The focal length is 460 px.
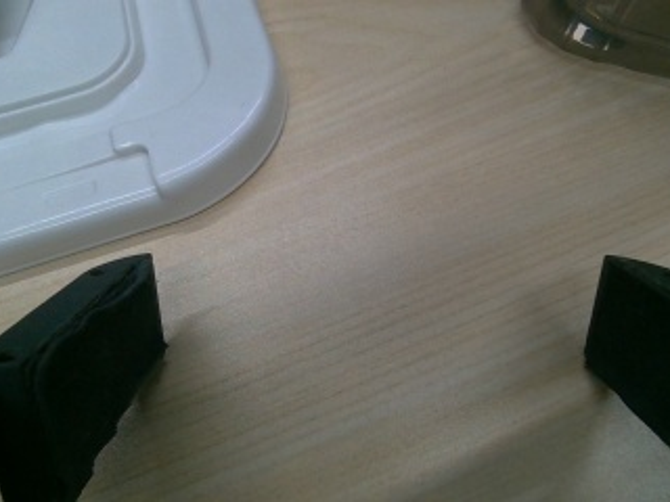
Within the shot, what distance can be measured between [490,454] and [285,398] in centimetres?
4.3

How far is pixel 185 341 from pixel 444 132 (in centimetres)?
8.7

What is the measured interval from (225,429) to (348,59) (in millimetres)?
109

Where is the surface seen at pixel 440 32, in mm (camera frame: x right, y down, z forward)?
(34, -69, 144)

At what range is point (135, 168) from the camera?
0.108m

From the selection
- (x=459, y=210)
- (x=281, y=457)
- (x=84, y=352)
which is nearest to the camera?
(x=84, y=352)

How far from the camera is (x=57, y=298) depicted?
7.0 centimetres

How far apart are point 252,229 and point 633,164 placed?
0.103 metres

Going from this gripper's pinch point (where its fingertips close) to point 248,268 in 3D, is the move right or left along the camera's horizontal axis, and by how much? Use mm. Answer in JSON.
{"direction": "left", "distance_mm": 30}

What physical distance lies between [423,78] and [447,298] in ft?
0.226

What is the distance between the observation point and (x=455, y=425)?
9.4 centimetres

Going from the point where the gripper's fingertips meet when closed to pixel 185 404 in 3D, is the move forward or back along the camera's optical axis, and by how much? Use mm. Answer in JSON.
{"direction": "back", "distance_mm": 18}

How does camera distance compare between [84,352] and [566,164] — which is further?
[566,164]

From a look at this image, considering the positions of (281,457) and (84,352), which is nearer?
(84,352)

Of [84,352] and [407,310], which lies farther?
[407,310]

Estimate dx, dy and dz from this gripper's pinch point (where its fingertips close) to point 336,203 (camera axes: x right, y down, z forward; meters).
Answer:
(-0.009, -0.020, 0.003)

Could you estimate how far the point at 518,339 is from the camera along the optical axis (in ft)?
0.333

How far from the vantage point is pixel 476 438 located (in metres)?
0.093

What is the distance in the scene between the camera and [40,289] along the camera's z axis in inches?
4.18

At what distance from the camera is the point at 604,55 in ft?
0.449

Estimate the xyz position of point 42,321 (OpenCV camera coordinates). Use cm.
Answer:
(-4.1, 1.0, 6.4)

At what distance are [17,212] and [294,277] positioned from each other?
6.5 cm

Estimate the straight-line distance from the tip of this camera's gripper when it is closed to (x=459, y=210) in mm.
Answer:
29

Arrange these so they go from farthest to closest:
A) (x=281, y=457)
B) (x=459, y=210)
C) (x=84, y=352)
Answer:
(x=459, y=210)
(x=281, y=457)
(x=84, y=352)

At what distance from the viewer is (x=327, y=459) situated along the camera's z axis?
0.091 m

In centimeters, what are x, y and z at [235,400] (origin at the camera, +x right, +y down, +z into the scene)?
(-2.1, 3.2, 9.6)

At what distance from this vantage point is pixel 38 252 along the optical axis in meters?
0.106
